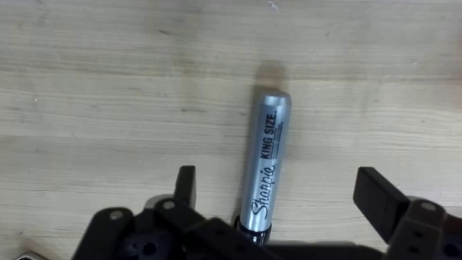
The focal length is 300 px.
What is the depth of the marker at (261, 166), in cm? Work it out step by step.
Actual size ≈ 2.0 cm
Edge pixels: (246, 164), (280, 169)
Size in the image = √((280 - 246)² + (169 - 164)²) = 34 px
Depth = focal length × actual size / size in the image = 300 × 2.0 / 34 = 17.6 cm
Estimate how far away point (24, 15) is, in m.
0.166
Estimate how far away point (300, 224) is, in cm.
21.8
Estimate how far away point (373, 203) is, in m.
0.143
